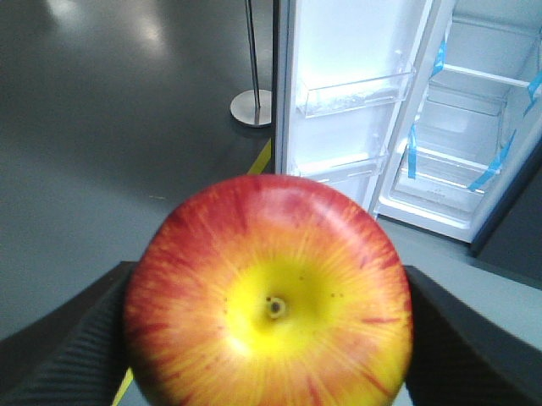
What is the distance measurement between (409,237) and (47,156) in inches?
61.97

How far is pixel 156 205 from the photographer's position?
167.7 cm

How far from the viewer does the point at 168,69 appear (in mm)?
2310

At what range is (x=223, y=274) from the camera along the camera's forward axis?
0.310 feet

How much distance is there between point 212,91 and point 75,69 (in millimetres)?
789

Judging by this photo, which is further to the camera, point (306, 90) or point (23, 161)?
point (23, 161)

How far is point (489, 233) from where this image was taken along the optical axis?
137.9 cm

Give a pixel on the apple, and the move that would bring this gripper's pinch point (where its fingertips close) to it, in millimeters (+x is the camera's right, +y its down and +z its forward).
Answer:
(269, 296), offset (0, -5, -23)

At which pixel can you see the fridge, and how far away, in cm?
(474, 127), 157.7 cm

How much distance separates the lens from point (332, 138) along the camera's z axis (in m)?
1.159

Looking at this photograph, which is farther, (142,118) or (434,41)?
(142,118)

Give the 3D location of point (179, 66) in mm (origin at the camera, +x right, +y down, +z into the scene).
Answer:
(-501, -690, 2334)

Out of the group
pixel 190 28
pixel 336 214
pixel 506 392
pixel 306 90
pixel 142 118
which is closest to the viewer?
pixel 506 392

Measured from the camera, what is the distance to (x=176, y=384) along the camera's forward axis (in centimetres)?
6.3

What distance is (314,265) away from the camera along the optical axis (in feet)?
0.320

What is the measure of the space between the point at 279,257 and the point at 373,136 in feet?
3.794

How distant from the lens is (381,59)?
3.315ft

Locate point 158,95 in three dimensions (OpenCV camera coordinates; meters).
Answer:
(-0.572, -0.489, 2.156)

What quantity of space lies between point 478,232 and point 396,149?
451 millimetres
